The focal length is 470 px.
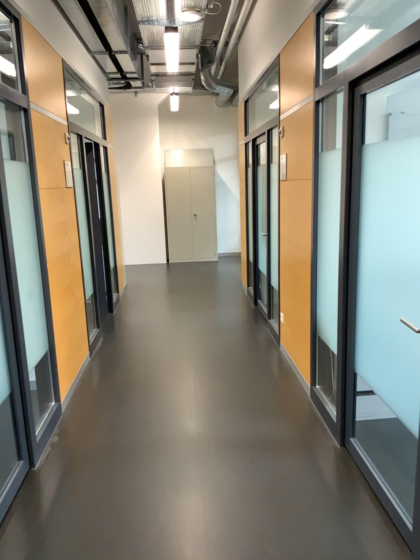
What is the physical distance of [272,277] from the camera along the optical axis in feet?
15.4

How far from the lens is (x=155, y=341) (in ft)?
15.6

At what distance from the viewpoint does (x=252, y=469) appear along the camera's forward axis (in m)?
2.64

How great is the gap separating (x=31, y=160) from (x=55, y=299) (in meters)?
0.95

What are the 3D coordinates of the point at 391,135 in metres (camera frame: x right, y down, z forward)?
(1.40, -1.11, 3.60)

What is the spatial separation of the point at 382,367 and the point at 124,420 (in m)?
1.78

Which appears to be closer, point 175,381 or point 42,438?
point 42,438

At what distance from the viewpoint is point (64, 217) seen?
11.5 ft

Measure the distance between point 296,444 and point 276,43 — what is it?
3441mm

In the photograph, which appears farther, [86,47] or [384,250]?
[86,47]

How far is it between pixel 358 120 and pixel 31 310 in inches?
83.1

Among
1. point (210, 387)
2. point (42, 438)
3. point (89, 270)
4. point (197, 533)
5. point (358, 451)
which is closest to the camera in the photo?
point (197, 533)

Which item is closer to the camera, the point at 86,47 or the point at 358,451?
the point at 358,451

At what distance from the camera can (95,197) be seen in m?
4.90

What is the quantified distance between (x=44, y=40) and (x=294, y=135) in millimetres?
1946

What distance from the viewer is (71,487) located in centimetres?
253

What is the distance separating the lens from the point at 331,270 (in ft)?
10.1

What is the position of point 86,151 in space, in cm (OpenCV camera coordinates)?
(-124, -129, 470)

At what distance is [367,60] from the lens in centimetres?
202

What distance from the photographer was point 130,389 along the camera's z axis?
3696mm

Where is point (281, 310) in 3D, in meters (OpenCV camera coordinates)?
(0.65, 0.28, 4.27)

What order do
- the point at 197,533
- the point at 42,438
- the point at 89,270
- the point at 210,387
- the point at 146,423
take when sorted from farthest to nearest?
the point at 89,270
the point at 210,387
the point at 146,423
the point at 42,438
the point at 197,533

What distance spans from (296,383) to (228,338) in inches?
46.7
